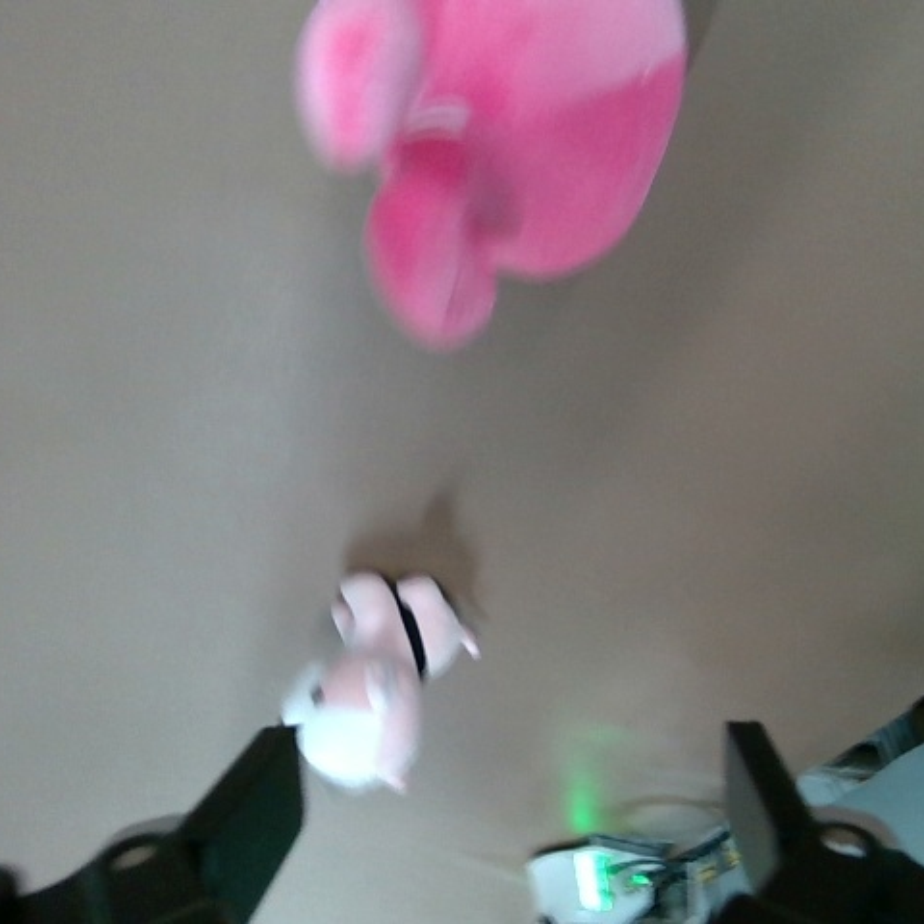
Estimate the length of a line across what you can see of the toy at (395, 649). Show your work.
Real size ≈ 18.5 cm
Edge pixels: (331, 778), (431, 578)
Size in the image = sqrt((431 - 331)^2 + (778 - 578)^2) = 224 px
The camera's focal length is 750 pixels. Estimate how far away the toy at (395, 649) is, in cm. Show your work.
Depth = focal length * real size / size in the image = 750 * 18.5 / 224 = 61.9 cm
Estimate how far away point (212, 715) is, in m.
0.853
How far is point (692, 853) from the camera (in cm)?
123.0
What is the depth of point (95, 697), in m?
0.813
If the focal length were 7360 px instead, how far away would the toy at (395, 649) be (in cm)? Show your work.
Depth = focal length * real size / size in the image = 7360 * 18.5 / 224 = 607.9 cm
